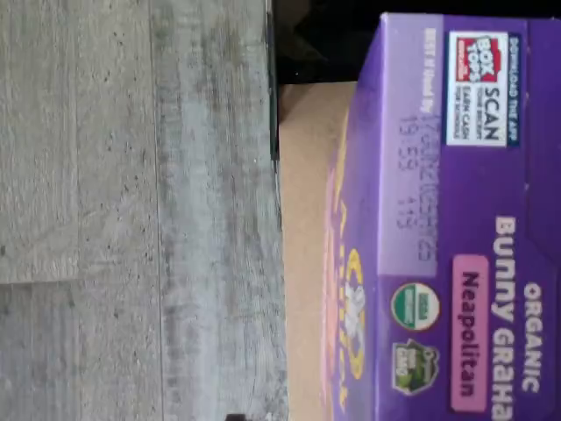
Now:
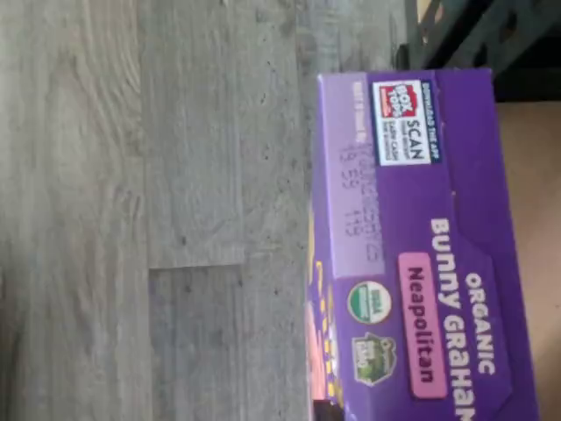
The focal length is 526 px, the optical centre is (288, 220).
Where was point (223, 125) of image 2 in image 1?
[56, 108]
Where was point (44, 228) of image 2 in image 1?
out of view
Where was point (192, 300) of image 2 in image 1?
[10, 324]
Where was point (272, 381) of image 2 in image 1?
out of view
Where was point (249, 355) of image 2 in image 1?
[80, 393]
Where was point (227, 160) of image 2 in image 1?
[60, 151]
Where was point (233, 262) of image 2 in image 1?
[64, 277]
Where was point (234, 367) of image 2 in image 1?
[61, 409]
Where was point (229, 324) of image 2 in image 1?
[55, 355]
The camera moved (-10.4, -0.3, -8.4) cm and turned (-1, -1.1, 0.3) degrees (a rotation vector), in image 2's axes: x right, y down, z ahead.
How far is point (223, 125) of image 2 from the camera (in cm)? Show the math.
Same point in image 1: (56, 108)
Lens distortion: small
With the camera's turn undone = (56, 108) rotated by (1, 1.1, -0.3) degrees = (66, 101)
Parallax in x = 66 - 223 = -157 px
Pixels from centre = 66 - 288 = -222 px
Depth = (focal length * move right - pixels from centre * move ahead) / parallax = (526 * (-10.4) - (-222) * (-8.4)) / (-157) = (-5470.4 - 1864.8) / (-157) = -7335.2 / (-157) = 46.7 cm
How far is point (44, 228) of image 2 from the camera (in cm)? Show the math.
Same point in image 1: out of view, so can't triangulate
Depth by eye ≈ 46.9 cm
